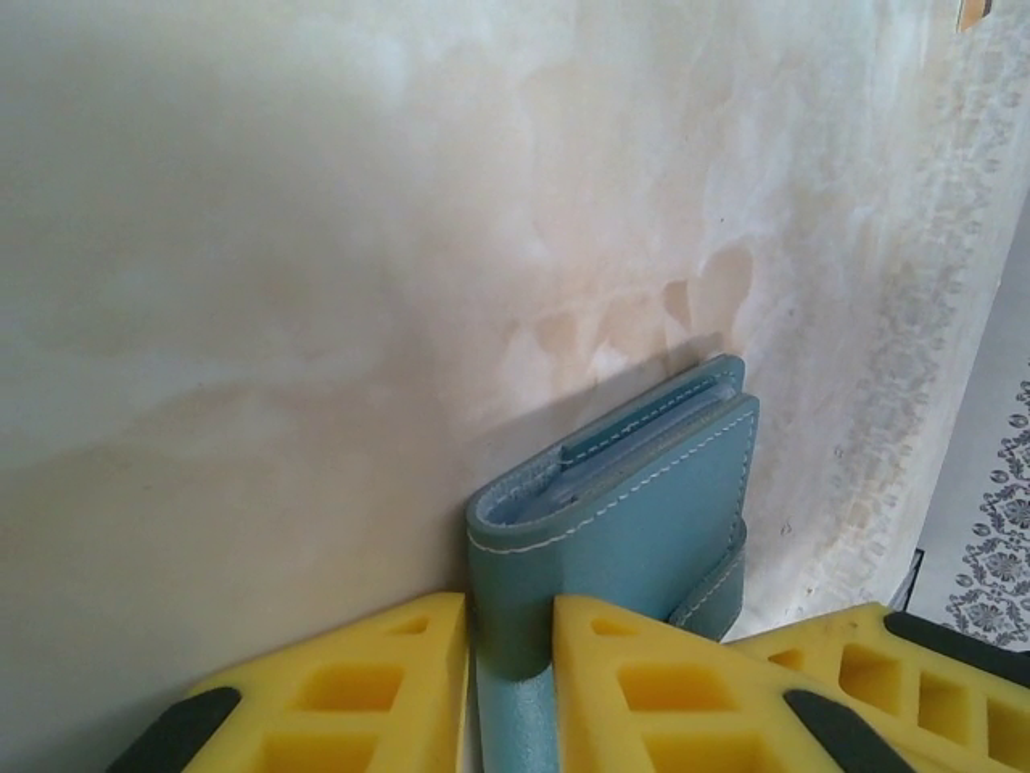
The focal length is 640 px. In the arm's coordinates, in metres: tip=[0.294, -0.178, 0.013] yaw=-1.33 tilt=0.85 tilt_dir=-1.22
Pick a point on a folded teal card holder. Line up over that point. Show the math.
Folded teal card holder: pixel (646, 500)
Spot straight below the gripper: (509, 623)
Gap right in the image ~ 0.025 m
Gap up in the image ~ 0.013 m
Image right, in the arm's axes = (cos(yaw), sin(yaw)) = (cos(-1.33), sin(-1.33)) = (0.238, -0.971)
Image up, in the arm's axes = (-sin(yaw), cos(yaw)) = (0.971, 0.238)
Move = gap right * image right + gap up * image up = 0.025 * (0.238, -0.971) + 0.013 * (0.971, 0.238) = (0.019, -0.021) m
Goal = tip + move = (0.294, -0.178) + (0.019, -0.021) = (0.313, -0.199) m
Length of the move = sqrt(0.019**2 + (-0.021)**2) = 0.028 m
Lined up already (within 0.02 m)? 0.028 >= 0.02, so no
